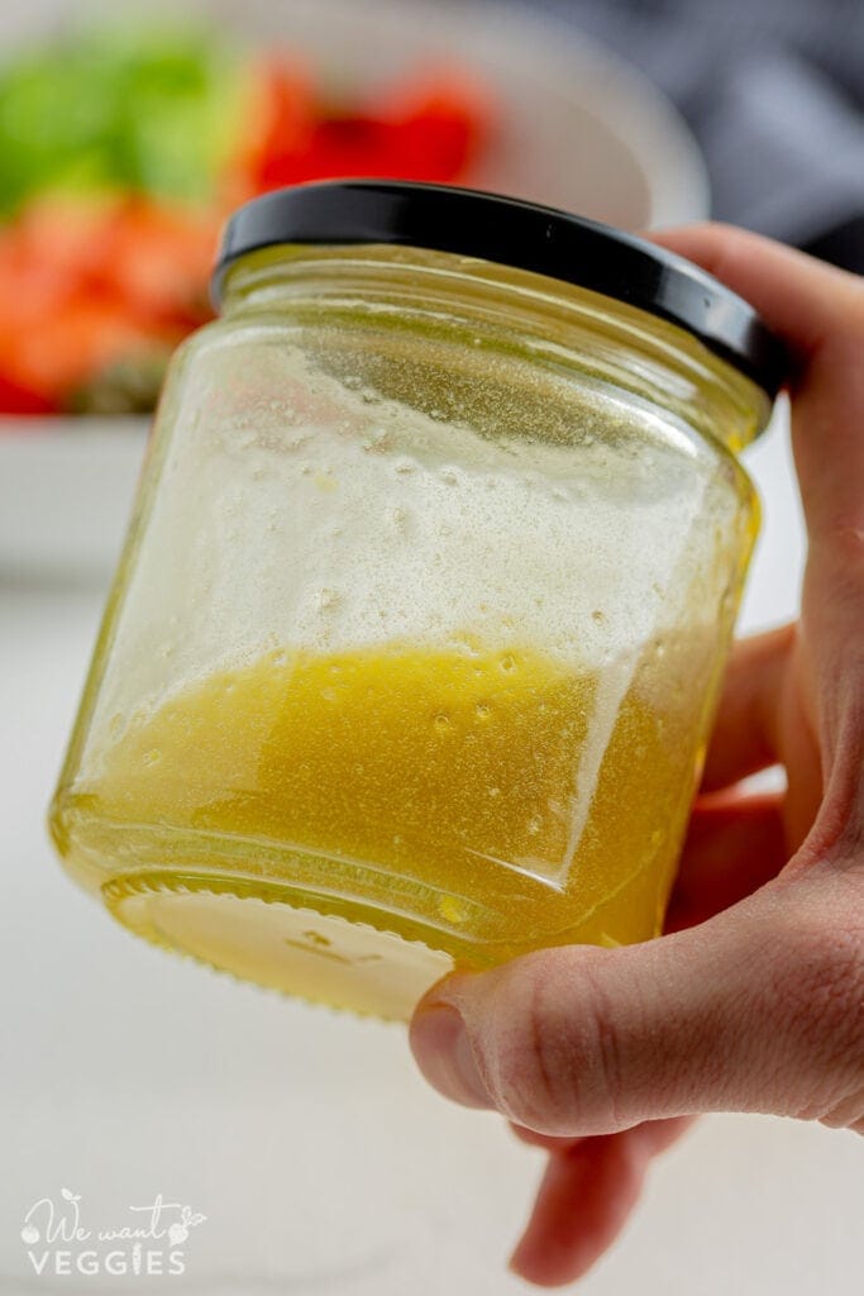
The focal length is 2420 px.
> What depth would a depth sensor at the camera report for the black metal lid?
26.7 centimeters
> width check, the glass jar located at x=420, y=596 vs 10 centimeters: is it wider
(yes/no)
No
> What would the black metal lid measure tip to tip?
6.3 centimeters
